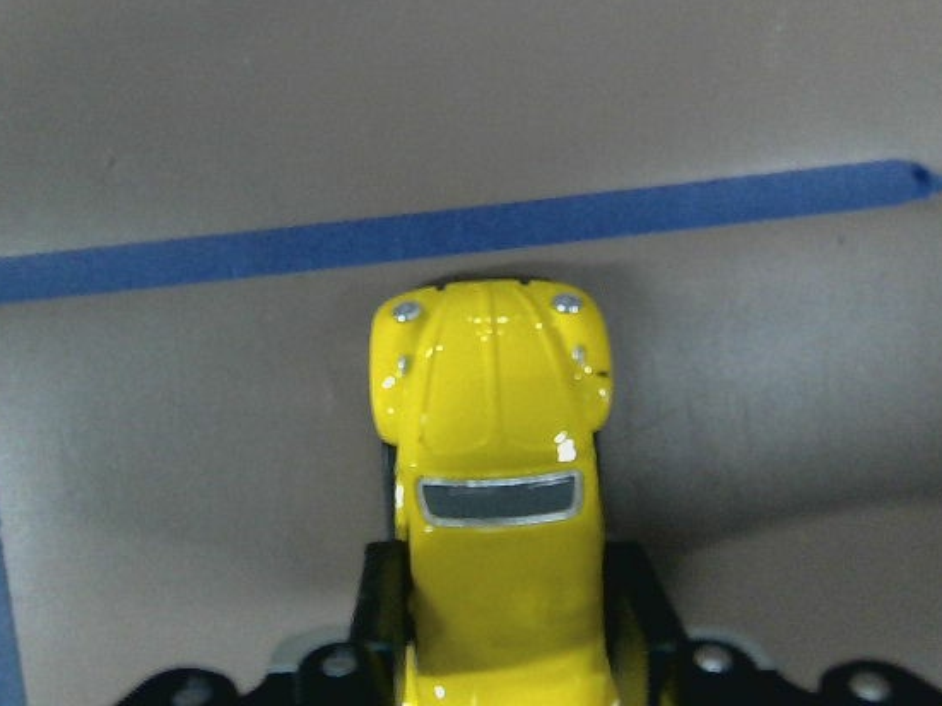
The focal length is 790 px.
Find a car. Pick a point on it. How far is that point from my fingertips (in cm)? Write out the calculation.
Where the fingertips would meet: pixel (511, 583), depth ≈ 16.0 cm
Car: pixel (494, 450), depth ≈ 14.2 cm
Ahead = object depth − fingertip depth = 14.2 − 16.0 = -1.8 cm
Right of the fingertips ≈ -0.4 cm
Down from the fingertips ≈ -3.1 cm
Distance = √(ahead² + right² + down²) = √((-1.8)² + (-0.4)² + (-3.1)²) = 3.6 cm
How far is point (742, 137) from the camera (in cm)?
17.4
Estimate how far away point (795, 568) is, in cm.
18.1
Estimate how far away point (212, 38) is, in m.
0.172
